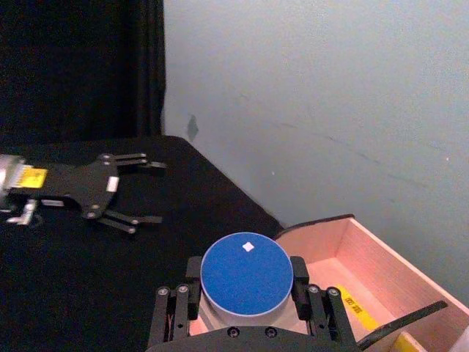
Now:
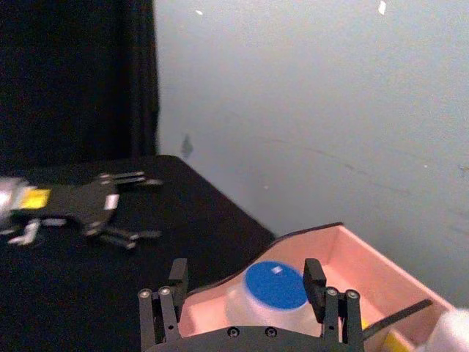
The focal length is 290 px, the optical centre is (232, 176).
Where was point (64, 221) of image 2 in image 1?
[62, 203]
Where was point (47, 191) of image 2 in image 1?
[45, 171]
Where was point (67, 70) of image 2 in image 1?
[70, 44]
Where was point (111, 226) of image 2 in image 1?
[112, 210]
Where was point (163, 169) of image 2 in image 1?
[167, 150]
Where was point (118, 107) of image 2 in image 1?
[123, 85]
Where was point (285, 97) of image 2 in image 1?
[298, 80]
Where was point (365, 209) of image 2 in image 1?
[377, 201]
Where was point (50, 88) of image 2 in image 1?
[53, 62]
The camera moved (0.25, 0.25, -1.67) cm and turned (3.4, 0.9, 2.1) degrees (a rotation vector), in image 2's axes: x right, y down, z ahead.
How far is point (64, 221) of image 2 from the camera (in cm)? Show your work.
In image 1: (62, 203)
Lens distortion: small
With the camera's turn undone = (62, 203) rotated by (-3.4, -0.9, -2.1) degrees = (56, 227)
Shift in x = 56 − 64 = -8 px, too small to triangulate
Estimated depth ≈ 30.7 cm
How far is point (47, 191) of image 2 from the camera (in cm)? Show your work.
In image 1: (45, 171)
Lens distortion: small
With the camera's turn undone = (45, 171) rotated by (-3.4, -0.9, -2.1) degrees = (38, 195)
Shift in x = 38 − 47 = -9 px, too small to triangulate
Estimated depth ≈ 31.6 cm
